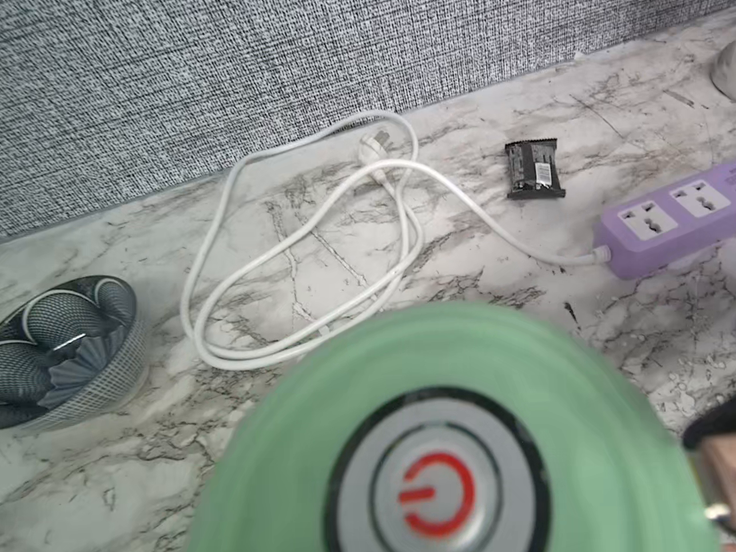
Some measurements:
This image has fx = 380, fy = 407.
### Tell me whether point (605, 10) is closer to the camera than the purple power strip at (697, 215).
No.

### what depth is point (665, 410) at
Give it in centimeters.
20.4 cm or so.

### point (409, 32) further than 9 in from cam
Yes.

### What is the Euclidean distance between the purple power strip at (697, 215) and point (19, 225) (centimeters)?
I'd say 71.8 cm.

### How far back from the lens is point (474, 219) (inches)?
Close to 13.9 in.

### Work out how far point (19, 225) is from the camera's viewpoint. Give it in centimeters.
The depth is 56.0 cm.

